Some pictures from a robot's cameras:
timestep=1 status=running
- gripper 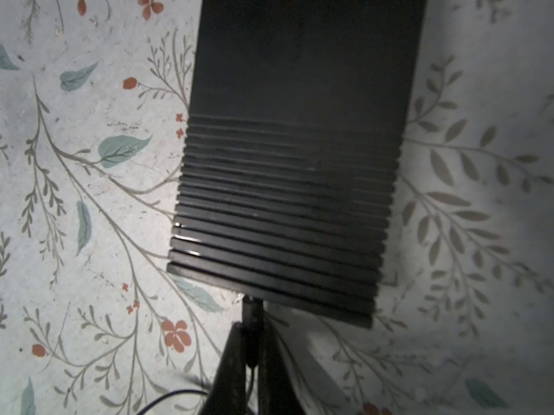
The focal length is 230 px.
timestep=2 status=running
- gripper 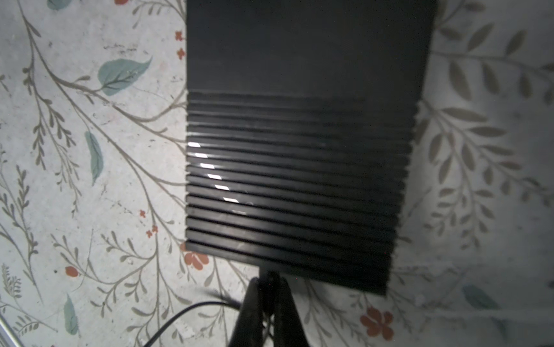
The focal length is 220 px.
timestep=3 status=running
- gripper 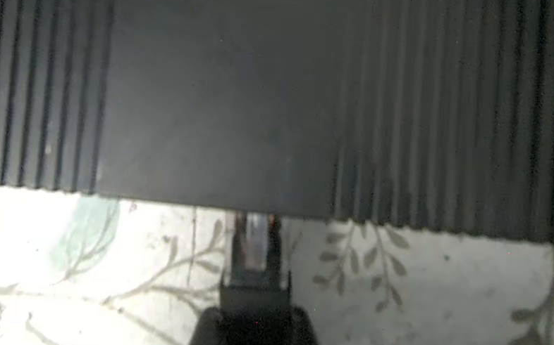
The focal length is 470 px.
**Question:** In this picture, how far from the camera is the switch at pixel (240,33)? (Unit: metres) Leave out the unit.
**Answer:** 0.080

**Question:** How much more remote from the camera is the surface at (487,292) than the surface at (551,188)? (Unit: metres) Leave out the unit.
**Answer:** 0.027

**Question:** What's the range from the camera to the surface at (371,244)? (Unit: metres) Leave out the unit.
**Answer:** 0.108

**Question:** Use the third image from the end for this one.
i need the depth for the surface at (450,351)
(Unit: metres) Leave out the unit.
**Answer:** 0.090

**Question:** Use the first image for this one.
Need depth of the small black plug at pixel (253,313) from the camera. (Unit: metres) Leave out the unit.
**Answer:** 0.088

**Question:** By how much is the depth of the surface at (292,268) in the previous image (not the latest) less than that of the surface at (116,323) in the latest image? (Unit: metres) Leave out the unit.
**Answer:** 0.042

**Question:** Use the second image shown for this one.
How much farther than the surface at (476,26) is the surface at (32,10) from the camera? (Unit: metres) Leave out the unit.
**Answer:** 0.033

